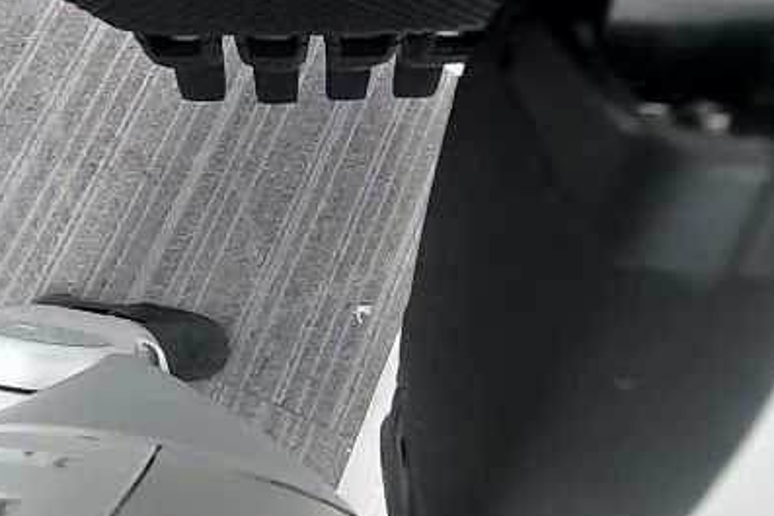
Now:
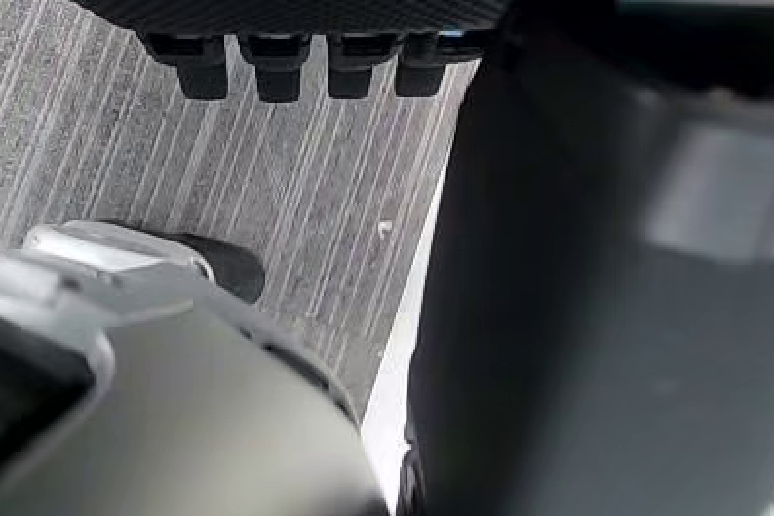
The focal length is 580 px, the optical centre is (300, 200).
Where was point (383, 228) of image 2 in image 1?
[361, 313]
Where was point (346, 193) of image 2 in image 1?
[325, 272]
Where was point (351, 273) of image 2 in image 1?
[324, 358]
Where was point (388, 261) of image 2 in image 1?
[365, 348]
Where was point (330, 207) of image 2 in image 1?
[308, 285]
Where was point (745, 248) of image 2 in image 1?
moved
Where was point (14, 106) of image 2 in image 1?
out of view
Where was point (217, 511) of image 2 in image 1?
out of view
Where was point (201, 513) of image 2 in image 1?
out of view
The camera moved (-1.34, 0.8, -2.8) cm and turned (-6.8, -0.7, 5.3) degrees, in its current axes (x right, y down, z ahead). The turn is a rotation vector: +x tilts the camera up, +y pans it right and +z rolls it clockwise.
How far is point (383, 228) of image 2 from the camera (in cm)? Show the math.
Same point in image 1: (361, 313)
Lens distortion: small
Without the rotation = (361, 313) rotated by (6.8, 0.7, -5.3) degrees = (374, 237)
Disparity in x = 374 - 383 = -9 px, too small to triangulate
Depth ≈ 67.0 cm
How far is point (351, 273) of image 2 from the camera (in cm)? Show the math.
Same point in image 1: (324, 358)
Lens distortion: small
Without the rotation = (324, 358) rotated by (6.8, 0.7, -5.3) degrees = (341, 283)
Disparity in x = 341 - 351 = -10 px
Pixels from centre = 341 - 300 = 41 px
Depth = (focal length · move right - pixels from centre · move ahead) / disparity = (580 · (-1.34) - 41 · (-2.8)) / (-10) = (-777.2 - (-114.8)) / (-10) = -662.4 / (-10) = 66.2 cm
